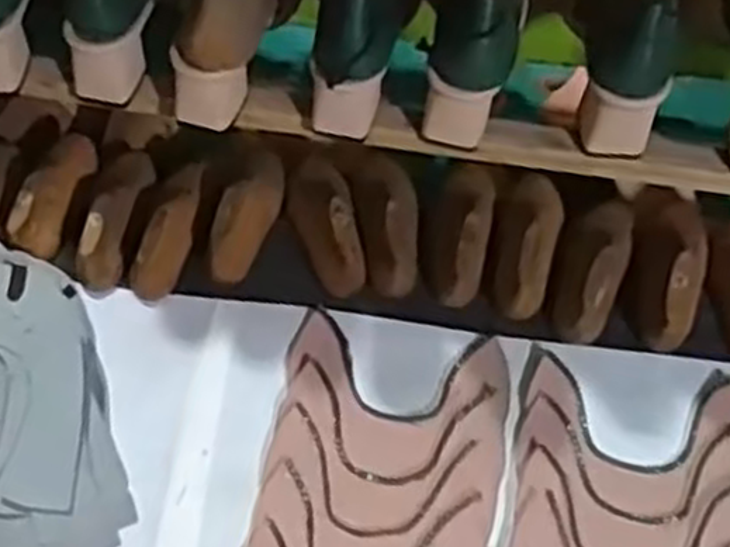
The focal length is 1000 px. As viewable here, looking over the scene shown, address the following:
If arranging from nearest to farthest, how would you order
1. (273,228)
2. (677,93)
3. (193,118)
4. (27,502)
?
(27,502), (193,118), (273,228), (677,93)

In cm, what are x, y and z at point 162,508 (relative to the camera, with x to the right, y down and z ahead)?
(-14.9, 17.2, 72.1)

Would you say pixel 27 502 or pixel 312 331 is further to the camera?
pixel 312 331

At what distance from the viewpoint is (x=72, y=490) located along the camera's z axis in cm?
68.5

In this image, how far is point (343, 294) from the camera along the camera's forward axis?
819 millimetres

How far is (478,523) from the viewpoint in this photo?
727 millimetres

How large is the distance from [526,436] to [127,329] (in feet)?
1.06

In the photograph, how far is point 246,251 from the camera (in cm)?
82.2

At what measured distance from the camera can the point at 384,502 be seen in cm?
73.5

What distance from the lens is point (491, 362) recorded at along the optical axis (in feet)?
2.61

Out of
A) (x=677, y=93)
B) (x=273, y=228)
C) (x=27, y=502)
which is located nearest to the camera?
(x=27, y=502)

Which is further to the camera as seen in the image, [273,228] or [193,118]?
[273,228]

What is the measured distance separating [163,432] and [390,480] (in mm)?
174

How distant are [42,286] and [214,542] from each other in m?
0.22

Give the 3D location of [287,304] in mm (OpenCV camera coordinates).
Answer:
(-65, 25, 816)

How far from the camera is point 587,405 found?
778mm

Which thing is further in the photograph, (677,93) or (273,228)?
(677,93)

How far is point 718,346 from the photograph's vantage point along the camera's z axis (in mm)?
823

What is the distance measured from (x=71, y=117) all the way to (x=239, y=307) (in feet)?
1.10

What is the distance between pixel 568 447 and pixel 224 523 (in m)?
0.26

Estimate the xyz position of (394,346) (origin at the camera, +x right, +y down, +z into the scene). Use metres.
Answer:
(0.021, 0.058, 0.802)

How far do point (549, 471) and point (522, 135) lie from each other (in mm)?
250

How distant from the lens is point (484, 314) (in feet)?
2.73
